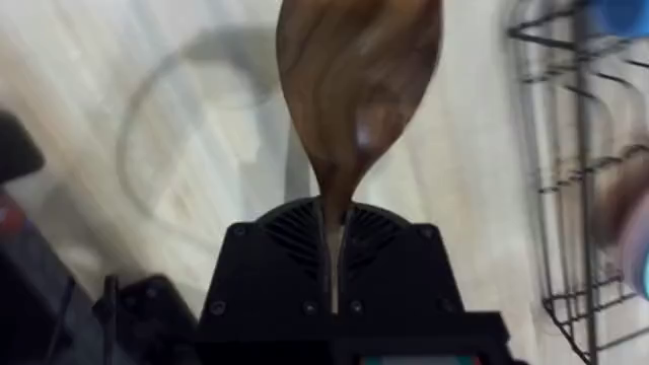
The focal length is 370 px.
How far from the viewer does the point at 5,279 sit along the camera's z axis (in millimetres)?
296

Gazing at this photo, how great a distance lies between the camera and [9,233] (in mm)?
290

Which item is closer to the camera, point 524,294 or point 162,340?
point 162,340

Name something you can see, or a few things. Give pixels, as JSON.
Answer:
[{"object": "darker spoon", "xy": [357, 82]}]

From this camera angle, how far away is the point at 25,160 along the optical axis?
0.891 feet

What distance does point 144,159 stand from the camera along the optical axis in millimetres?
293

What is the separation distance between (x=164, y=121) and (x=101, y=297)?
17.7cm

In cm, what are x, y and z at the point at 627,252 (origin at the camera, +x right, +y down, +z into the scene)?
(28.0, 7.1, 34.8)

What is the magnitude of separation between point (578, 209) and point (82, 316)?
489 millimetres

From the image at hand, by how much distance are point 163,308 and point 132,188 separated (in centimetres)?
11.4

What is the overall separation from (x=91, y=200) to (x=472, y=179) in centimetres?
33.0

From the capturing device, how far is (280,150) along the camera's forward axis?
0.308 meters

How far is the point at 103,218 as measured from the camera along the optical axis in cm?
30.6

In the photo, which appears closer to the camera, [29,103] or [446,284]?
[446,284]

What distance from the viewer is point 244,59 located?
0.275m

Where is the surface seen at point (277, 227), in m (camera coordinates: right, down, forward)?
(-0.023, 0.023, 0.168)

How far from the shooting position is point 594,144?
351mm

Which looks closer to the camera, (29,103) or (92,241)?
(29,103)
